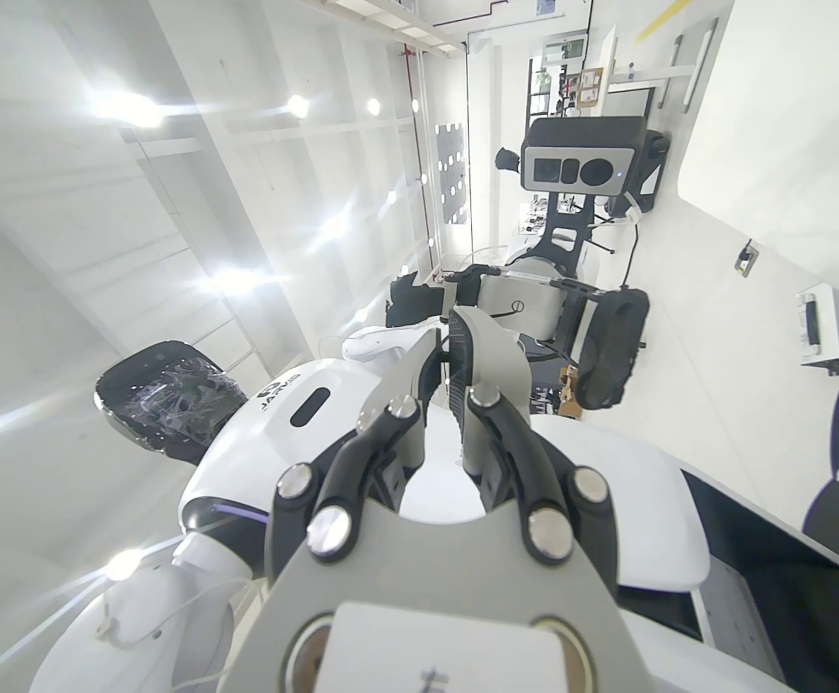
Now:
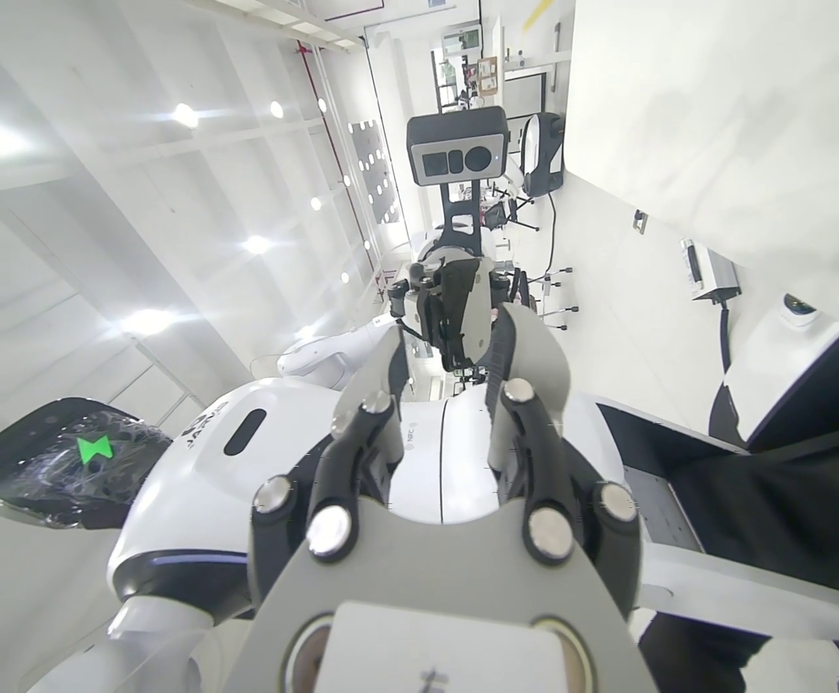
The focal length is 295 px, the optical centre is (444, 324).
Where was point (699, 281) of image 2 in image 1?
[815, 344]
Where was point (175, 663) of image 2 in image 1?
[218, 603]
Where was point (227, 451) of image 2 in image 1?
[293, 422]
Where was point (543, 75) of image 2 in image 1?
[651, 90]
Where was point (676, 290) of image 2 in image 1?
[781, 350]
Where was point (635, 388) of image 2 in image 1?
[701, 448]
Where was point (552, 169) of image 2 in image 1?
[643, 191]
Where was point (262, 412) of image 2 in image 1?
[327, 391]
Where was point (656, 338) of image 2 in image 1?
[741, 398]
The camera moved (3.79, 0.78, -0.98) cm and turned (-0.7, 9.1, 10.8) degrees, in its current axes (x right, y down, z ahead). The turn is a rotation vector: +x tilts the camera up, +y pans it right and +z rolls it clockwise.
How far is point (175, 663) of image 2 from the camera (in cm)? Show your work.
Same point in image 1: (218, 603)
Lens distortion: too large to triangulate
Depth ≈ 29.8 cm
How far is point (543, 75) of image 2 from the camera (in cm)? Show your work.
Same point in image 1: (651, 90)
Lens distortion: small
Corrected for the turn = (651, 90) rotated by (0.7, -9.1, -10.8) degrees = (547, 75)
Parallax in x = 547 − 543 = 4 px, too small to triangulate
Depth ≈ 298.3 cm
